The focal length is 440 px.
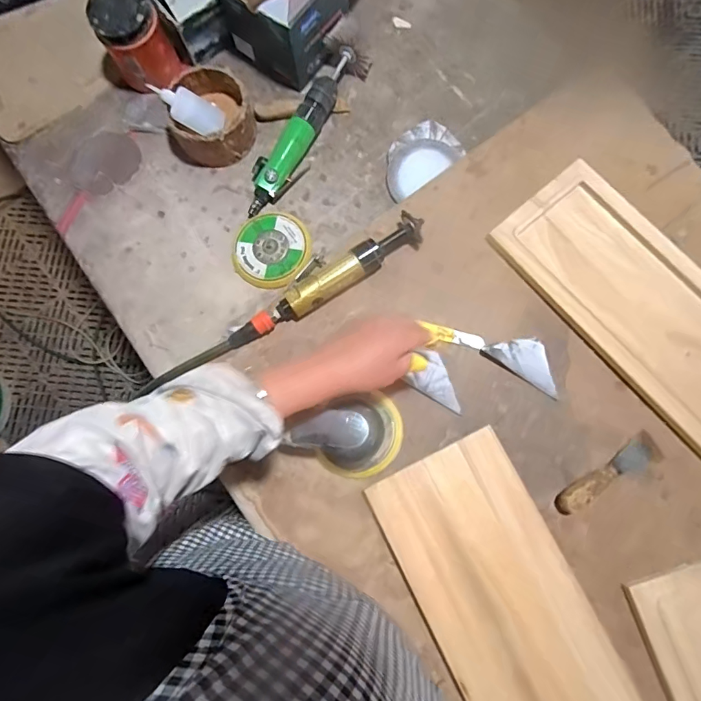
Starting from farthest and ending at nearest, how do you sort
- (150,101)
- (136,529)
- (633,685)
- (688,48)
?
(688,48) → (150,101) → (633,685) → (136,529)

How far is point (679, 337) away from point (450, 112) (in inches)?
18.16

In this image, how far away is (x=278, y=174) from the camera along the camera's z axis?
0.639 meters

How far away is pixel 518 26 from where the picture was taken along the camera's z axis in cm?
71.0

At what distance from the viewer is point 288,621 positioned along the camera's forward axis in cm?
24.0

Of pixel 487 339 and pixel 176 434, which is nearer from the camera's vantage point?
pixel 176 434

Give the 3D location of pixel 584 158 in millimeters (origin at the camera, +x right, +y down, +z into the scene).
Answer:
(338, -277, 638)

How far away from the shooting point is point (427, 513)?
53.6cm

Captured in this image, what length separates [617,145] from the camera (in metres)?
0.645

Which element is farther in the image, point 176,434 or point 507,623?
point 507,623

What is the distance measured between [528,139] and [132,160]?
1.951 ft

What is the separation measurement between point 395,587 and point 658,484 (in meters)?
0.356

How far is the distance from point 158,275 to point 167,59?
12.68 inches

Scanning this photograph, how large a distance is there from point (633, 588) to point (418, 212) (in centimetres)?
54.7

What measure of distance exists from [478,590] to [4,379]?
4.834 feet

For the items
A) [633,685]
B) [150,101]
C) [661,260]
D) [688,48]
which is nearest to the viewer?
[633,685]

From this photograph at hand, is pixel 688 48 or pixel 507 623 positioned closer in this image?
pixel 507 623

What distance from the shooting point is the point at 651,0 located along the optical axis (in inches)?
66.47

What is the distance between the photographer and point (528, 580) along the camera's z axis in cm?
51.7

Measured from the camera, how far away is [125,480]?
0.329 meters

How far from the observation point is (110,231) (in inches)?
25.21

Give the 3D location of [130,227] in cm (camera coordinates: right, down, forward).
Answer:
(-32.1, -17.9, 64.5)

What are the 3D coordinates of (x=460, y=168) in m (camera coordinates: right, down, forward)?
(0.164, -0.270, 0.656)
